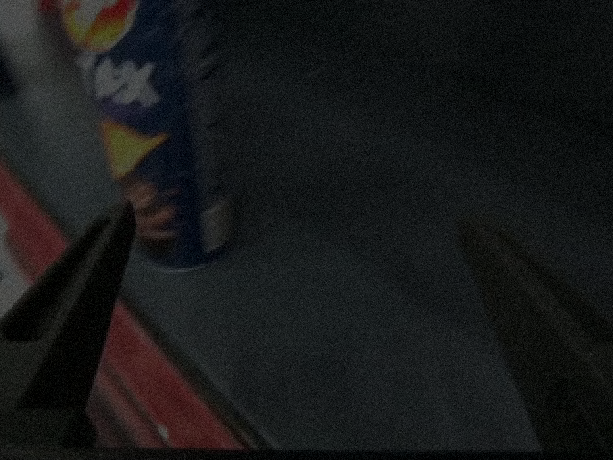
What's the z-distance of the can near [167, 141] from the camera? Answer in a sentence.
The camera is 0.184 m from the can near [167, 141].

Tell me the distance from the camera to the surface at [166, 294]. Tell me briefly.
0.232 m from the camera.

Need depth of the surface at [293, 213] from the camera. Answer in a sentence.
That's 0.295 m.

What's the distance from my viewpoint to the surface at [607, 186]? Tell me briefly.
0.340 m.

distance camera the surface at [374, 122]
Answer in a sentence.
It's 0.389 m away.

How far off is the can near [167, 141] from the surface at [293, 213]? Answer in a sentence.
I'd say 0.127 m.

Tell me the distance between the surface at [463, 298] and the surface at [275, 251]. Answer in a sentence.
They're about 0.117 m apart.

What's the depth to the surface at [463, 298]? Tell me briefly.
Maybe 0.255 m.

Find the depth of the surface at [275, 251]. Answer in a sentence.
It's roughly 0.267 m from the lens.

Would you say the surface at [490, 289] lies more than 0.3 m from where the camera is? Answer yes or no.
no

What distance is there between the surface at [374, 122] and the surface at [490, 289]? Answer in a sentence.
The distance is about 0.305 m.

